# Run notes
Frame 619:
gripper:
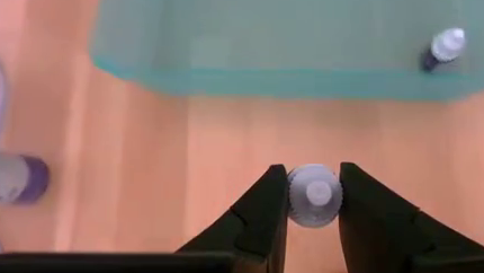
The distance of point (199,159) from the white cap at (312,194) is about 0.184 m.
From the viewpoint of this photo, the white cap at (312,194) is 0.091 m away.
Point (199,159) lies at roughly 0.268 m from the camera.
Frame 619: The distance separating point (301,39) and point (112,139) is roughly 0.160 m.
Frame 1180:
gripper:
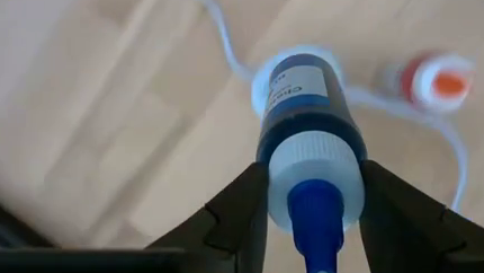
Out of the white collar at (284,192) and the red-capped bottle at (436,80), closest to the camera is the white collar.
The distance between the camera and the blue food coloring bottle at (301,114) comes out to 0.108 m.
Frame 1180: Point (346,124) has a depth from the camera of 0.105 m.
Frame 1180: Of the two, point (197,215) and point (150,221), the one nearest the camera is point (197,215).
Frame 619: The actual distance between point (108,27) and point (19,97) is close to 0.087 m.
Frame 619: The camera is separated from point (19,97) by 0.301 m.
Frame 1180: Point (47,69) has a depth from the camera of 0.313 m.
